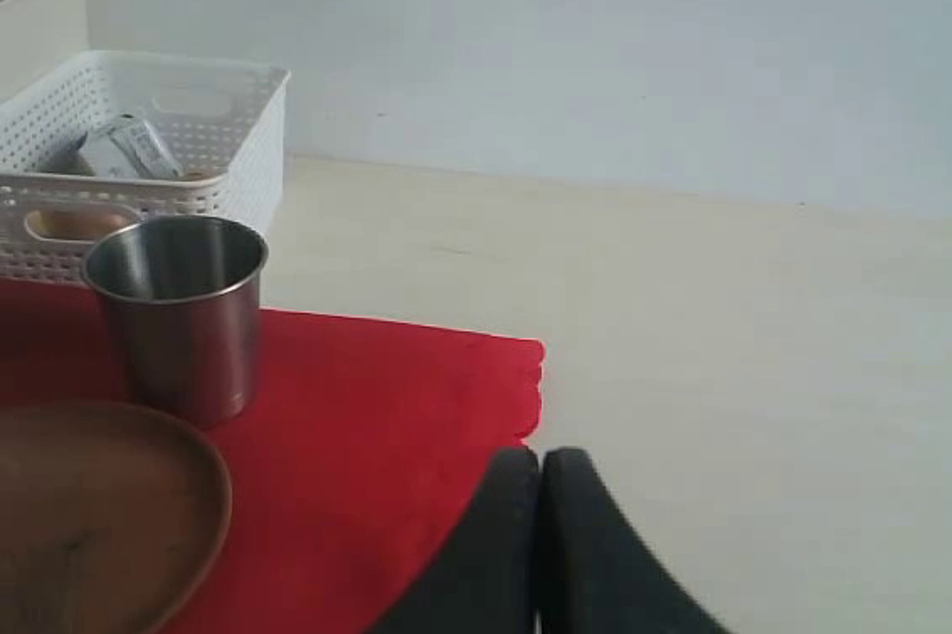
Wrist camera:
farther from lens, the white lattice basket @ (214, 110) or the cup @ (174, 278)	the white lattice basket
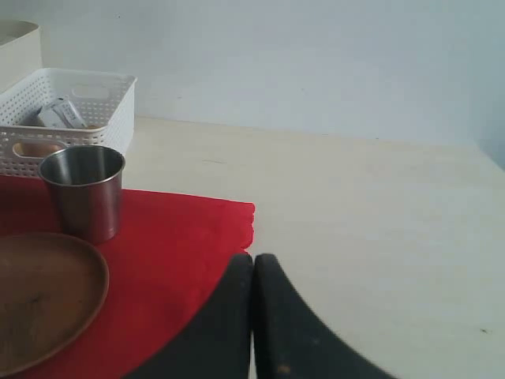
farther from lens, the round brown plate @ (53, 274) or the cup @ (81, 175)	the cup
